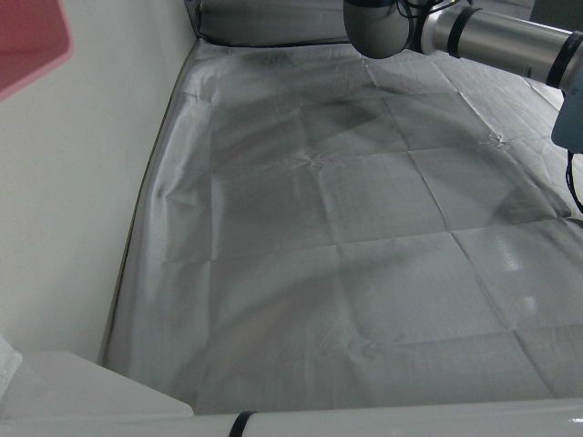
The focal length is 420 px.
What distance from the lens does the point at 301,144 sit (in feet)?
2.636

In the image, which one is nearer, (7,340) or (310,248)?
(7,340)

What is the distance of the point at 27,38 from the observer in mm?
259

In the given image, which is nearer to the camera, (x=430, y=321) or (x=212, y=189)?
(x=430, y=321)

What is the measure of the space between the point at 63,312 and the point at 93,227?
11.2 cm

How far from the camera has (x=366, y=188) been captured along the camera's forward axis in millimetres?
713

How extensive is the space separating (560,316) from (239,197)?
48.7cm

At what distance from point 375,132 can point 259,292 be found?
1.430 ft

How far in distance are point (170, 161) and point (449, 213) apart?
471 millimetres

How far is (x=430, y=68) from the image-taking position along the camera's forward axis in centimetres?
103.4

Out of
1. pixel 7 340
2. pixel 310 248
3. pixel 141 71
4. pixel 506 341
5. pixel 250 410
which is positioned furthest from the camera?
pixel 141 71

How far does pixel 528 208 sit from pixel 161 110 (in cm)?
65.6

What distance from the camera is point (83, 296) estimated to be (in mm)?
467

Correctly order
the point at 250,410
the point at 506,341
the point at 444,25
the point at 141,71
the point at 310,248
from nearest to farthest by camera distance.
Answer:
the point at 250,410 < the point at 506,341 < the point at 310,248 < the point at 141,71 < the point at 444,25

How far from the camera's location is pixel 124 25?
620 mm

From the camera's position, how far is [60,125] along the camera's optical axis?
436 mm

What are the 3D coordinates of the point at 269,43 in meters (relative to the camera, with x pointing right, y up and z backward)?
(-0.065, 0.484, -1.161)

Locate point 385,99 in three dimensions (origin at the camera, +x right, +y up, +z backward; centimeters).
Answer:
(20.5, 26.2, -92.9)

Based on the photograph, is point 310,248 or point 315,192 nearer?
point 310,248

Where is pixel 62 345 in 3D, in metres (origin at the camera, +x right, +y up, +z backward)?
(-0.230, -0.127, -0.419)

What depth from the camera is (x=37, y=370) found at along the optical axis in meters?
0.350

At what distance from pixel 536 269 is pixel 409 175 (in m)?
0.251

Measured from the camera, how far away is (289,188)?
711mm
